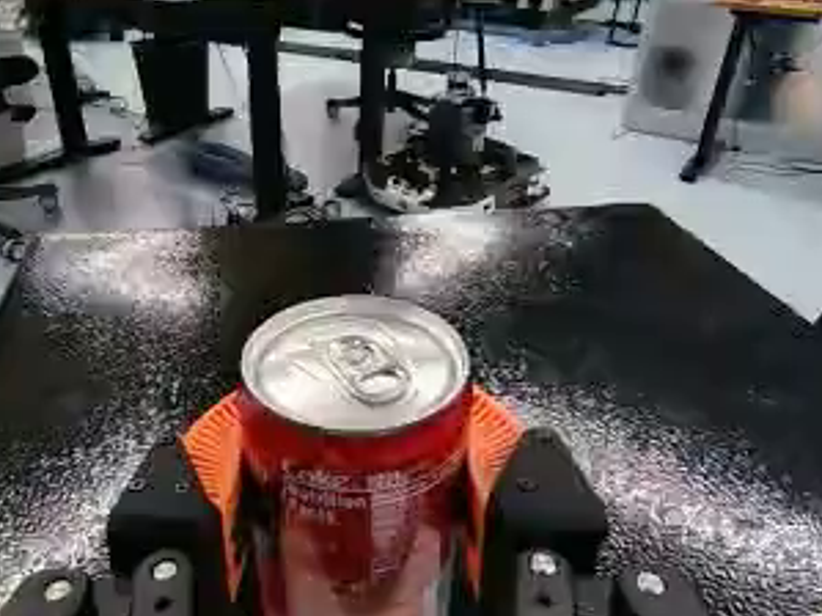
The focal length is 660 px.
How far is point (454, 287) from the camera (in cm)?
40.8
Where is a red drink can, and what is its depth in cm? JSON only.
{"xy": [358, 380], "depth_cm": 15.5}
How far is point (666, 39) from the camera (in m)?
3.16
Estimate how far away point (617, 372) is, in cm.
33.9
